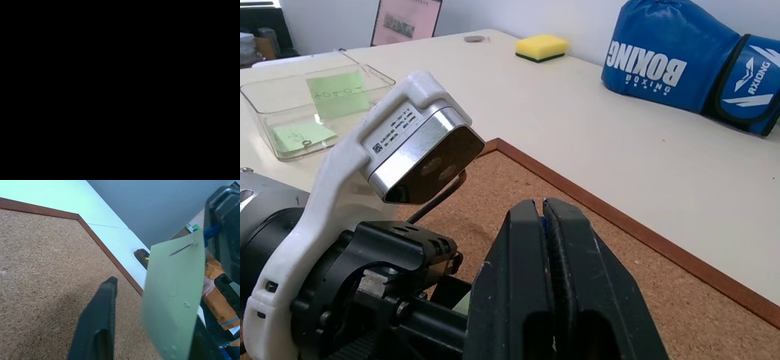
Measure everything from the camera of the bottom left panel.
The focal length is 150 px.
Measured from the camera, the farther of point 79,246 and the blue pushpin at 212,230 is point 79,246.
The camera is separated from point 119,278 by 24.1 centimeters.
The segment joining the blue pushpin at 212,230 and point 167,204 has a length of 63.3 centimeters.
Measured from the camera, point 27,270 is 13.4 centimeters away.
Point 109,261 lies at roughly 25.7 centimeters from the camera.
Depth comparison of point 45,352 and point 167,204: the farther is point 167,204.
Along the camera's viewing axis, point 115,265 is 26.0 centimeters out.
